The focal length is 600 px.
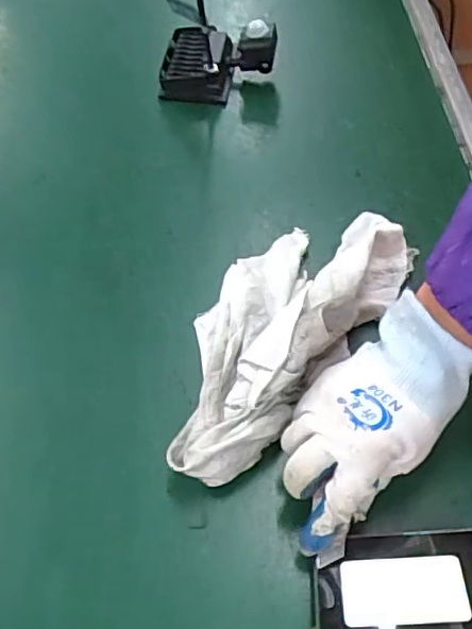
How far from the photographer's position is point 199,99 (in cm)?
68.0

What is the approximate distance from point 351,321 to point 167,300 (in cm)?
16.0

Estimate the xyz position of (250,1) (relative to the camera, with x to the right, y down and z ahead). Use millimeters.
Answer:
(20, -399, 781)

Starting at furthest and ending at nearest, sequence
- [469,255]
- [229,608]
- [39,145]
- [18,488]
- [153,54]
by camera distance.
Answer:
[153,54]
[39,145]
[18,488]
[229,608]
[469,255]

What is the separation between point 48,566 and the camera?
404 mm

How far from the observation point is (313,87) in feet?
2.29

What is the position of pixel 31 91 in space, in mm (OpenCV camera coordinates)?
(-227, -248, 702)

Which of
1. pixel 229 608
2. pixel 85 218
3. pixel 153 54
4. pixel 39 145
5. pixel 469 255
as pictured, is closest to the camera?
pixel 469 255

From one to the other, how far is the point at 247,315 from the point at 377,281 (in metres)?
0.12

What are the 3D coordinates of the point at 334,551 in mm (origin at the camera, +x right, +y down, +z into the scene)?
(63, 152, 376)

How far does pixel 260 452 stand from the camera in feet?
1.38

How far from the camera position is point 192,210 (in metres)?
0.58

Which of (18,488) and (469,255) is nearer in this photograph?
(469,255)

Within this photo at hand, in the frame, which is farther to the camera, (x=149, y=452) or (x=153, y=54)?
(x=153, y=54)

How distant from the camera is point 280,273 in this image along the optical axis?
1.707ft

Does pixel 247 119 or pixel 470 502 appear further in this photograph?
pixel 247 119

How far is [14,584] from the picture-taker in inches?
15.72

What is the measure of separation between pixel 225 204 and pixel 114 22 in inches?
14.46

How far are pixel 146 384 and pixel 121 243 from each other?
0.14 metres

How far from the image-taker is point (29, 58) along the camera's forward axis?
745 millimetres

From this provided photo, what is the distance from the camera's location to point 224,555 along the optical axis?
404 millimetres

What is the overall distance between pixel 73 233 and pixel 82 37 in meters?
0.35

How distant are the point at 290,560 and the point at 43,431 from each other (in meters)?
0.21
